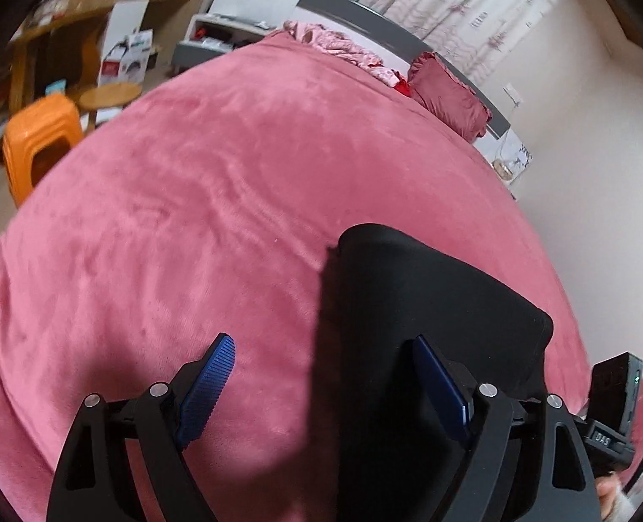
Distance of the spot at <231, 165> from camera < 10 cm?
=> no
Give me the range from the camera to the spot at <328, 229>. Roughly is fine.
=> approx. 23 cm
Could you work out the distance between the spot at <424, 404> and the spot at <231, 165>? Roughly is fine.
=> approx. 24 cm
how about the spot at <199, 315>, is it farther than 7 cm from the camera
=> yes
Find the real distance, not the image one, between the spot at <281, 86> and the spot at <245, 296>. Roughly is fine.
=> approx. 41 cm
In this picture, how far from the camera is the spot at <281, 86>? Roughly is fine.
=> approx. 39 cm
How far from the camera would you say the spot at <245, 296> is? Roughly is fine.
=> approx. 16 cm
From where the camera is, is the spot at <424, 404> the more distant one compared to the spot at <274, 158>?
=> no
